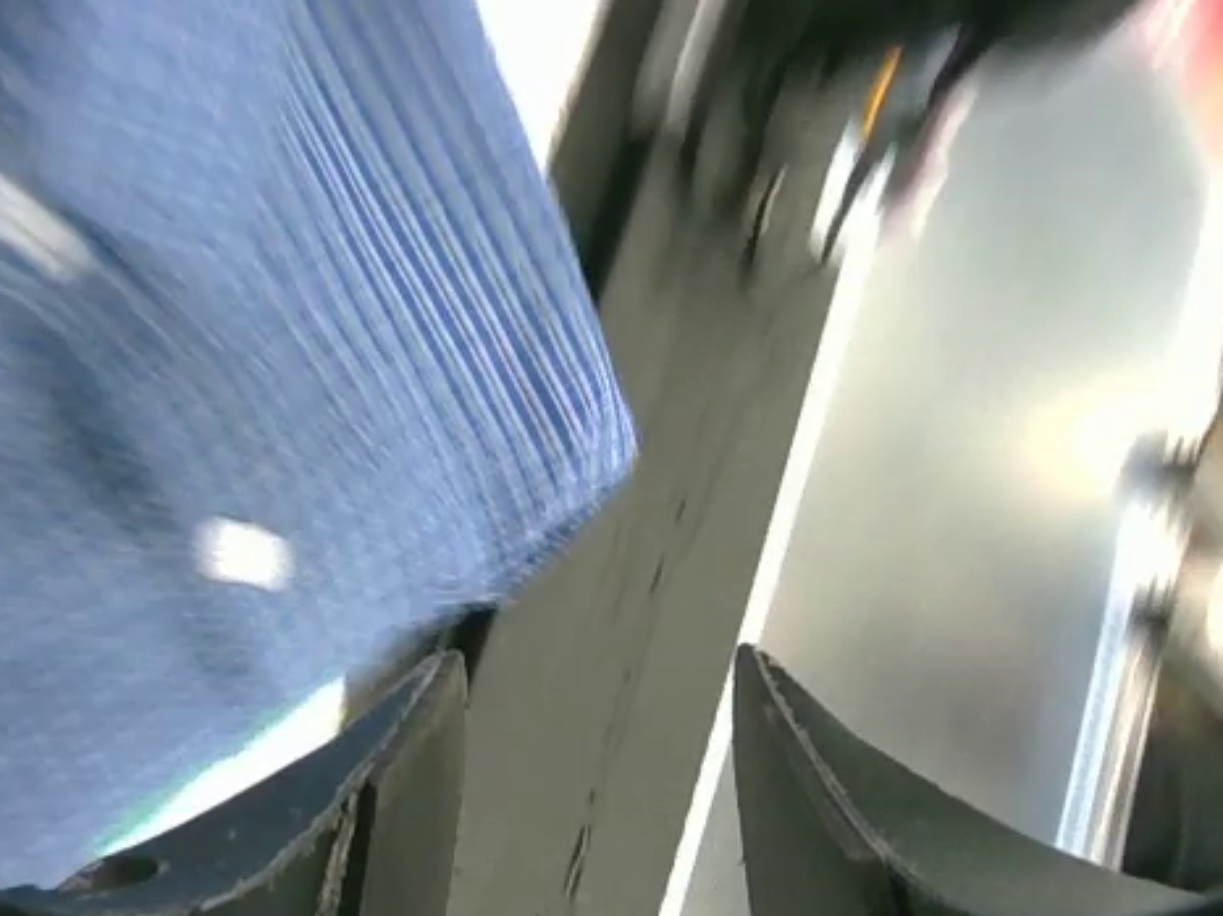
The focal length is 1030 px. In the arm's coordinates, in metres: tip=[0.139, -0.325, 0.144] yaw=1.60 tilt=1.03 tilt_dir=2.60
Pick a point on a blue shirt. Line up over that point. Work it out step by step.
Blue shirt: pixel (145, 358)
Where the gripper would land: (308, 612)
Error right in the picture ~ -0.032 m
Error up in the picture ~ 0.051 m
Picture right, in the arm's axes = (cos(yaw), sin(yaw)) = (cos(1.60), sin(1.60)) = (-0.029, 1.000)
Picture up, in the arm's axes = (-sin(yaw), cos(yaw)) = (-1.000, -0.029)
Move = error right * picture right + error up * picture up = -0.032 * (-0.029, 1.000) + 0.051 * (-1.000, -0.029) = (-0.050, -0.033) m
New position = tip + move = (0.139, -0.325) + (-0.050, -0.033) = (0.089, -0.358) m
Length of the move = sqrt((-0.050)**2 + (-0.033)**2) = 0.060 m
Lined up before moving (within 0.02 m)? 0.060 >= 0.02, so no
